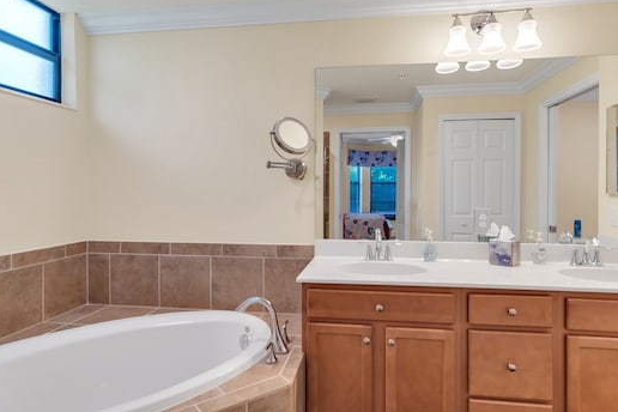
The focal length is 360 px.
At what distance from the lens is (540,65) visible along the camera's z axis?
6.46 feet

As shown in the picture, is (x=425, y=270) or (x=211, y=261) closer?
(x=425, y=270)

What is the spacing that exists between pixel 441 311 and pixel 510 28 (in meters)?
1.61

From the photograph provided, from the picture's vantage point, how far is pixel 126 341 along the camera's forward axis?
76.1 inches

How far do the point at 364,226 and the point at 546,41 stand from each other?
1.46 m

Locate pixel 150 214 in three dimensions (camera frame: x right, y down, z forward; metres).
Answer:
(-1.04, 0.06, 2.37)

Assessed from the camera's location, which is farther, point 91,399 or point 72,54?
point 72,54

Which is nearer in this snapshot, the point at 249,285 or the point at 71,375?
the point at 71,375

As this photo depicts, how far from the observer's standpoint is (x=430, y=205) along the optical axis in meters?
2.14

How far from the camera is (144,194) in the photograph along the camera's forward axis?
2366mm

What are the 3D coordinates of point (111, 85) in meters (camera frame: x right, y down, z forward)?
(-1.30, -0.80, 2.35)

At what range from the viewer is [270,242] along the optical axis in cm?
226

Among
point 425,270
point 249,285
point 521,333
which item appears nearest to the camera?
point 521,333

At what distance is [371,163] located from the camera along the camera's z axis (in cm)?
221

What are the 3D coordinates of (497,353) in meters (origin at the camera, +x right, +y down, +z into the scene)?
(0.83, 0.65, 1.60)

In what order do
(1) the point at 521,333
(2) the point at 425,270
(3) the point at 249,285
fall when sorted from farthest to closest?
(3) the point at 249,285 → (2) the point at 425,270 → (1) the point at 521,333

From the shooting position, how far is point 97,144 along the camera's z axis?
7.87 feet

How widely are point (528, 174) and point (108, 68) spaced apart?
2.71 meters

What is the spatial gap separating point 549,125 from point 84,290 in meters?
3.07

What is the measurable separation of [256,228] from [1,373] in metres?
1.33

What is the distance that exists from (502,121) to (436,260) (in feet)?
2.94

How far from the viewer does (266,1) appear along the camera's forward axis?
209 centimetres

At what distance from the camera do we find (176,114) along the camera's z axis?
2.30 m
